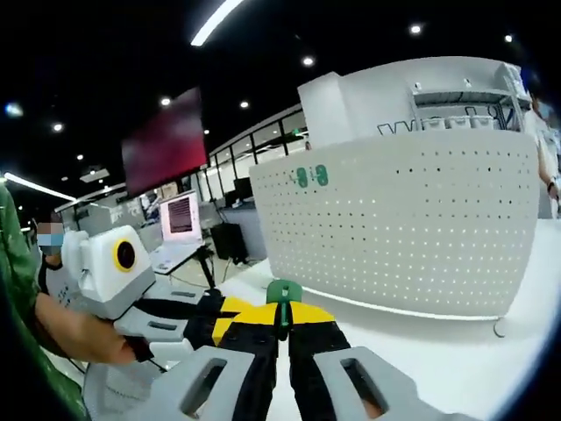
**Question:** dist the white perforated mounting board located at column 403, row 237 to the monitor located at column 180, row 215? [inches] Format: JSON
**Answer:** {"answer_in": 34.8}

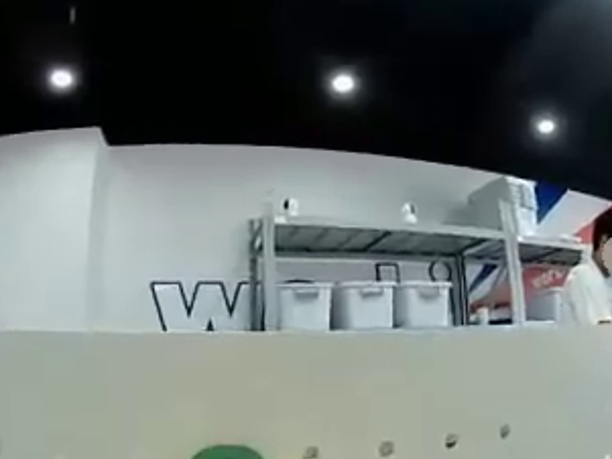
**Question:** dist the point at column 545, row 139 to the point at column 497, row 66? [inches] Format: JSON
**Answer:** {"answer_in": 43.0}

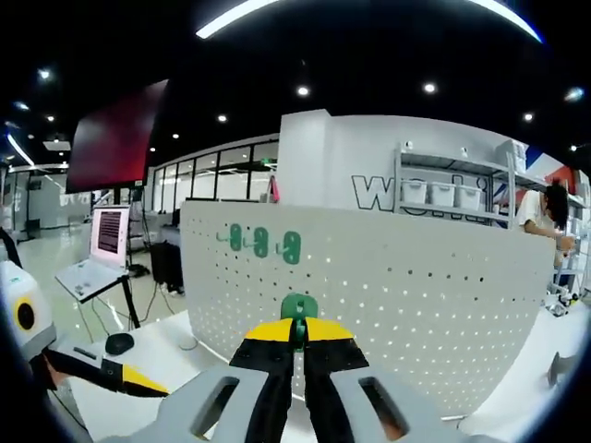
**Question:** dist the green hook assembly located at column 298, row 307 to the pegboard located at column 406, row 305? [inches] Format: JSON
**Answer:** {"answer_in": 6.1}

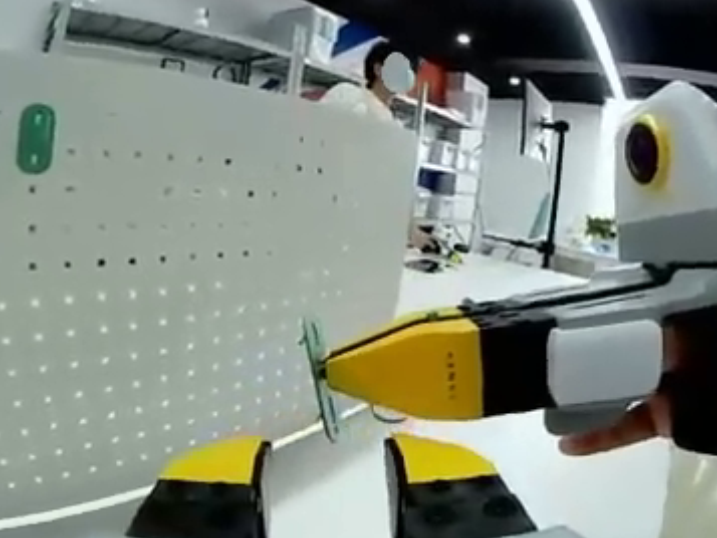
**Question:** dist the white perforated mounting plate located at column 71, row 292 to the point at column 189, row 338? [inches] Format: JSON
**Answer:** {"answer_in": 4.4}

